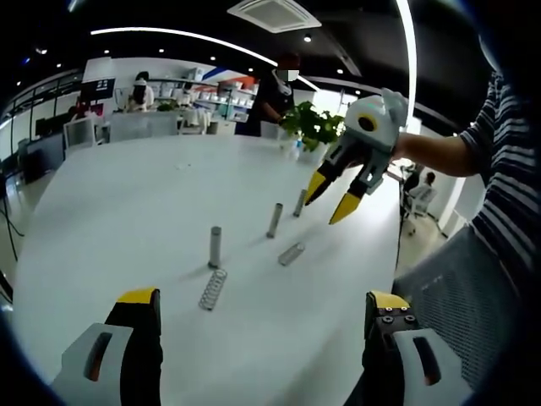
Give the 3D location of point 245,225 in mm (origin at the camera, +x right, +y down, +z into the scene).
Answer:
(-39, 27, 300)

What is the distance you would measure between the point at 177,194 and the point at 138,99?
193.8cm

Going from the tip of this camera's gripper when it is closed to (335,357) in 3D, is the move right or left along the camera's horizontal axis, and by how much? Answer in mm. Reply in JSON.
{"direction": "right", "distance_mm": 64}

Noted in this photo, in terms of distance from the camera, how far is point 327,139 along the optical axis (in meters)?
0.82

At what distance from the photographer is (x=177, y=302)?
0.493ft

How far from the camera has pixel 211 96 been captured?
3984mm

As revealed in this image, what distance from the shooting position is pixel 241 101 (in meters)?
4.42

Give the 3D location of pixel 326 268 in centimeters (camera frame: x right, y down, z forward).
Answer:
(8.6, 8.7, 24.6)

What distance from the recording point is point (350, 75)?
3605mm

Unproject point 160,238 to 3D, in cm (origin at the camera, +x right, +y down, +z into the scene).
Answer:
(-15.5, 4.2, 22.0)

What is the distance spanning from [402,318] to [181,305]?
0.613ft

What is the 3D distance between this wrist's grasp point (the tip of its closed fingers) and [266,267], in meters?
0.11

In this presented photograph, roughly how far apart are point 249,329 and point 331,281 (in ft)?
0.44

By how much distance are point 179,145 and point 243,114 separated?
455.6 centimetres

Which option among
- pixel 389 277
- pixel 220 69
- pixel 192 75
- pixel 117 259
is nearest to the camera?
pixel 117 259

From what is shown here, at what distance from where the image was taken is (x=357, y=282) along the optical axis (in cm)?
22.9

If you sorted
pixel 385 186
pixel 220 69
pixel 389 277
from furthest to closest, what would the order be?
pixel 220 69
pixel 385 186
pixel 389 277

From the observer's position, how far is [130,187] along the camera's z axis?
0.32m

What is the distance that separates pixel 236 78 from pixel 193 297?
579.6cm

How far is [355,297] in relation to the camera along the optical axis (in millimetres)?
203

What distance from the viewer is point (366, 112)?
0.17 m

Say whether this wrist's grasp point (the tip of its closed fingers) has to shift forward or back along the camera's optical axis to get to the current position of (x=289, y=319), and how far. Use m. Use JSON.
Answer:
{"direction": "forward", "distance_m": 0.049}

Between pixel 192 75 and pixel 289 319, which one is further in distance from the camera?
pixel 192 75

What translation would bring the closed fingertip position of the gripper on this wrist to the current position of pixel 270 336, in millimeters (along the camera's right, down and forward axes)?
(-2, 65, 28)

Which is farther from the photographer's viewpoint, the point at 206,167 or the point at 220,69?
the point at 220,69

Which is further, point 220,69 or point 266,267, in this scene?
point 220,69

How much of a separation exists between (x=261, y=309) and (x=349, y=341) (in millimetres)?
108
